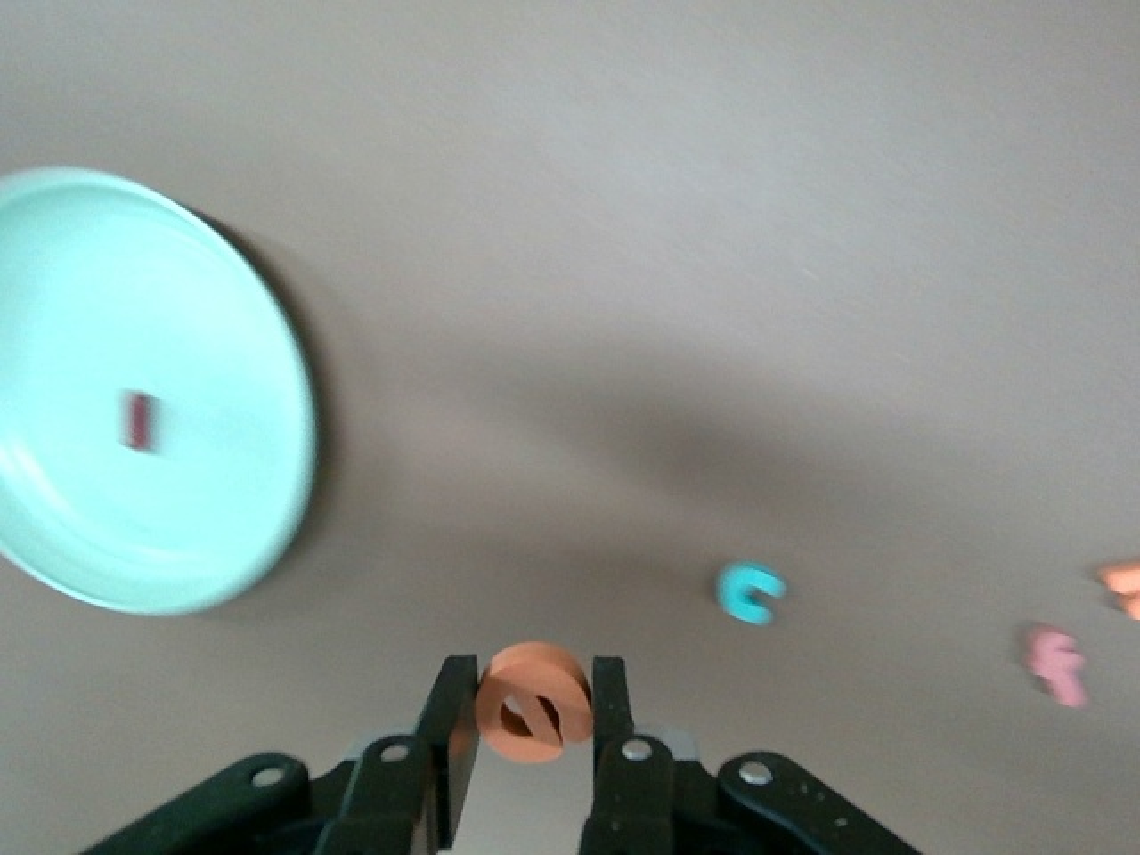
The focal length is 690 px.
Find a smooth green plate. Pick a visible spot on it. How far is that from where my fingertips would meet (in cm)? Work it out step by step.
Where the fingertips would meet: at (532, 696), depth ~ 16.4 cm
Smooth green plate: at (129, 298), depth ~ 31.4 cm
Forward = object depth - fingertip depth = 31.4 - 16.4 = 15.0 cm
Right of the fingertips ~ -19.5 cm
Down from the fingertips ~ -12.5 cm
Total distance = sqrt(forward**2 + right**2 + down**2) = sqrt(15.0**2 + (-19.5)**2 + (-12.5)**2) = 27.6 cm
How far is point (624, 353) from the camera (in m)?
0.29
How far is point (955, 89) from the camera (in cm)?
24.6
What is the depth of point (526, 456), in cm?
30.4
